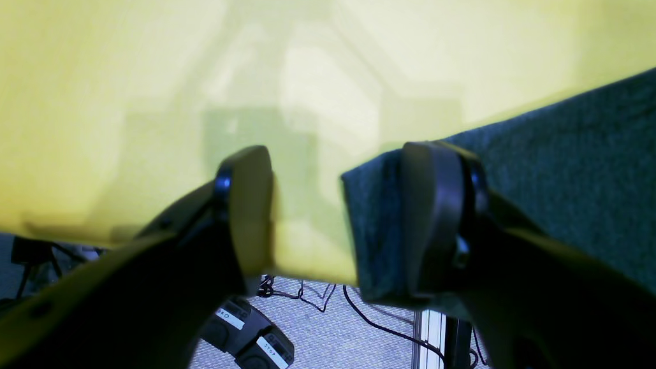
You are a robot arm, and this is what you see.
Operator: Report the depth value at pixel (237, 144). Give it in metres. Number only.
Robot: 0.126
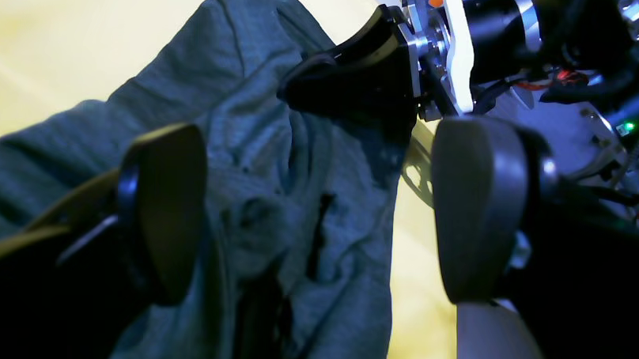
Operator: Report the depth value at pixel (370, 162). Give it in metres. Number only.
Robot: 0.309
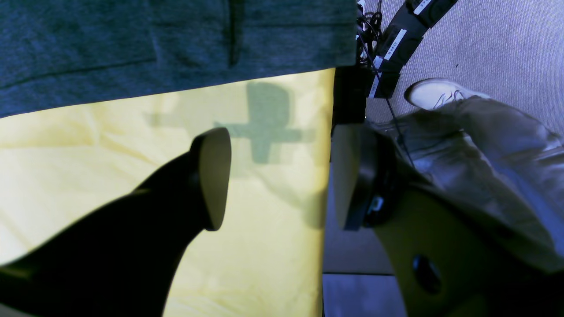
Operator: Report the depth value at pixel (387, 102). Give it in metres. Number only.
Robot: 1.007
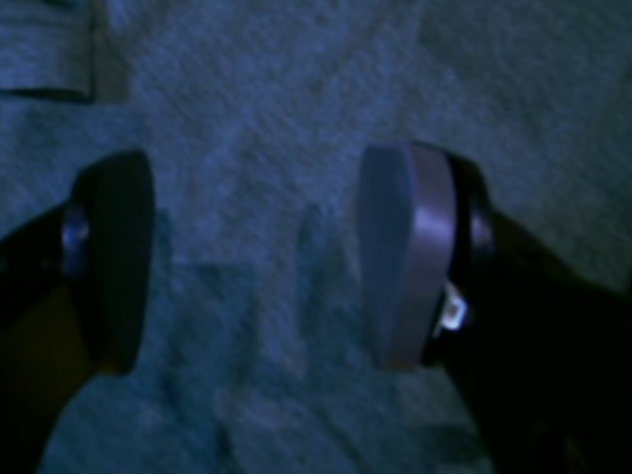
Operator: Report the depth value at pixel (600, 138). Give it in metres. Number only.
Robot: 0.215
